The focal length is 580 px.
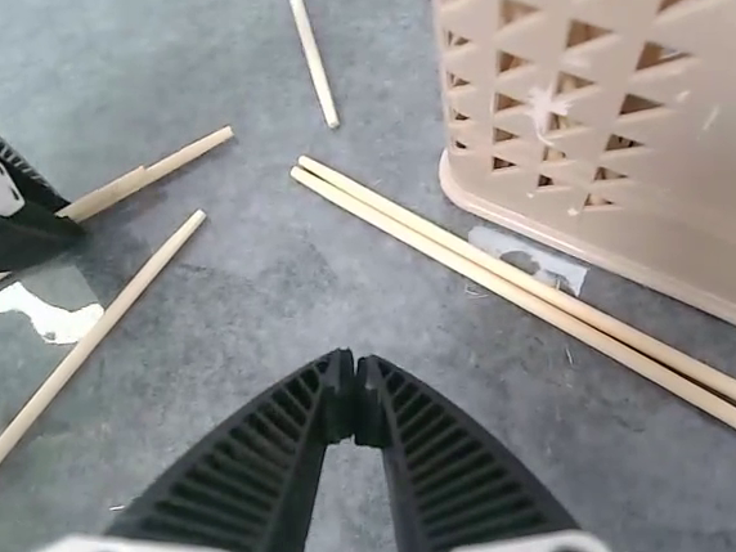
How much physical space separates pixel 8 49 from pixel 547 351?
287 mm

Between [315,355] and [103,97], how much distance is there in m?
0.16

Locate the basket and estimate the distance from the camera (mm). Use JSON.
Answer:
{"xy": [644, 210], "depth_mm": 164}

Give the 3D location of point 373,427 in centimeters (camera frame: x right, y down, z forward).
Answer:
(0.1, 3.1, 12.0)

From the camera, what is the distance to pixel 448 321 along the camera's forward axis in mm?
204

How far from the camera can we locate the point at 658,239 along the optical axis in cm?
17.4

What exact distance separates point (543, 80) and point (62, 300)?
19.5cm

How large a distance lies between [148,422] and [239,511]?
0.452ft

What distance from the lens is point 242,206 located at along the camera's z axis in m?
0.23

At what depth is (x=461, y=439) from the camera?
0.335 feet

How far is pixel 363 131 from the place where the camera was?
9.39 inches

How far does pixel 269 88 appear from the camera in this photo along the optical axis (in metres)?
0.25

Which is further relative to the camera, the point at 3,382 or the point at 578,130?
the point at 3,382

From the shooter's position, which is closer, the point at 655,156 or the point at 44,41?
the point at 655,156

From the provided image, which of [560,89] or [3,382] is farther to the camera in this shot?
[3,382]

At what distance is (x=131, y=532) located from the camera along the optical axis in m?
0.08

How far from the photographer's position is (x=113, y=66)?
10.73 inches

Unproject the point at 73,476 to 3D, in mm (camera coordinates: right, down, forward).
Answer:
(-102, 70, 207)
